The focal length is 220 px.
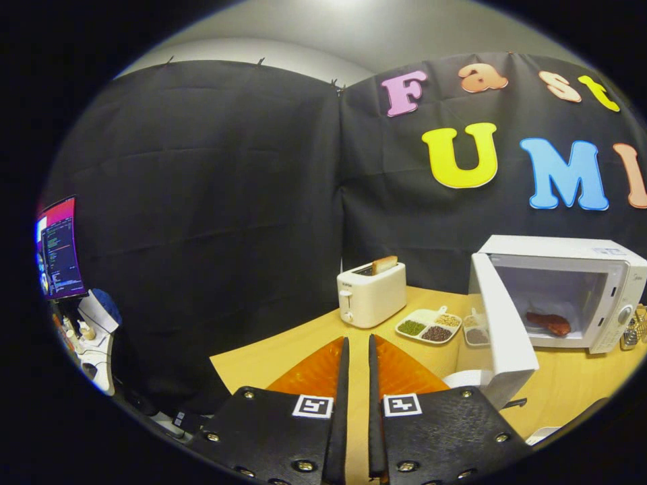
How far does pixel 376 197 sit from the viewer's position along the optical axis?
0.962 metres

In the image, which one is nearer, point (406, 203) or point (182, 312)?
point (182, 312)

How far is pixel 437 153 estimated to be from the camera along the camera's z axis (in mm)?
747

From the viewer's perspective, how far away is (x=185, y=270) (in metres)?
0.666

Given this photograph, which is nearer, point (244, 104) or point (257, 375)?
point (257, 375)

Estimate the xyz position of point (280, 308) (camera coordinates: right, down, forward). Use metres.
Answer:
(-0.193, 0.318, 0.889)

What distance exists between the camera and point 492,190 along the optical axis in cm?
61.0

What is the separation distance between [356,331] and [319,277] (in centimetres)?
48.2

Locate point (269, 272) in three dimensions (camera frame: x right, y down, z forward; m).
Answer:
(-0.218, 0.135, 0.864)

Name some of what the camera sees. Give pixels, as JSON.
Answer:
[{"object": "microwave", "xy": [604, 296]}, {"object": "food", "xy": [548, 322]}, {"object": "small container", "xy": [477, 331]}, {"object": "open door", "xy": [504, 330]}]

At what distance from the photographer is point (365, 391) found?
31.3cm

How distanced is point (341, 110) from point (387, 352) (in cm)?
129.8

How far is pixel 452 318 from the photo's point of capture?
0.486 meters

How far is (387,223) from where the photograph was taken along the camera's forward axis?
0.938 metres

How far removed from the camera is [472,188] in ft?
2.191

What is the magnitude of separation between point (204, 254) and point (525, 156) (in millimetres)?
1221

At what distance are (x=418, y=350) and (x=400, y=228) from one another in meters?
0.615

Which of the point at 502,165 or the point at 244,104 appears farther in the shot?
the point at 244,104
